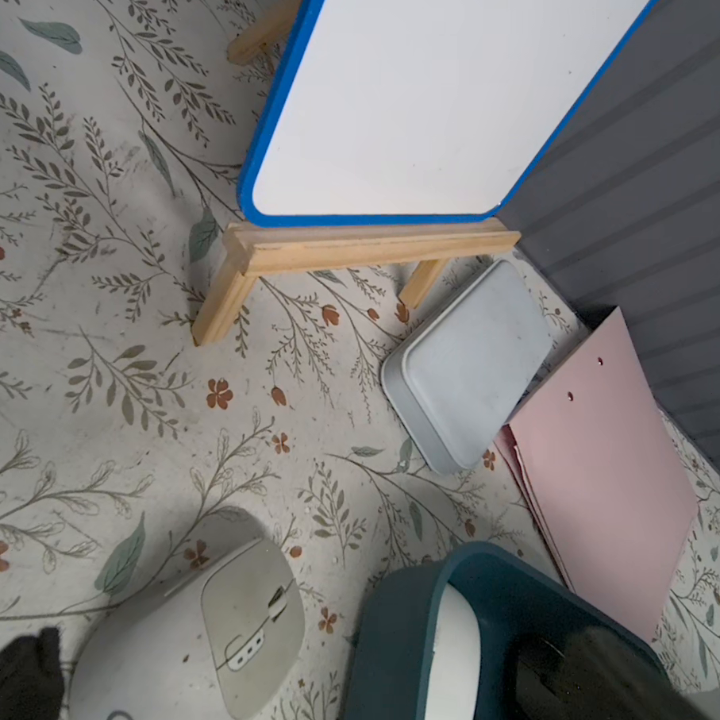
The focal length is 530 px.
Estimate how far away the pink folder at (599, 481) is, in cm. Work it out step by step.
True size ≈ 23.7 cm
Edges: (555, 370), (657, 623)
Apparent size = sqrt((657 - 555)^2 + (623 - 370)^2) = 273 px
Distance = focal length * true size / apparent size = 530 * 23.7 / 273 = 46.0 cm
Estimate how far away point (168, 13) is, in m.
0.357
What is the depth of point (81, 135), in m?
0.290
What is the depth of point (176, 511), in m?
0.259
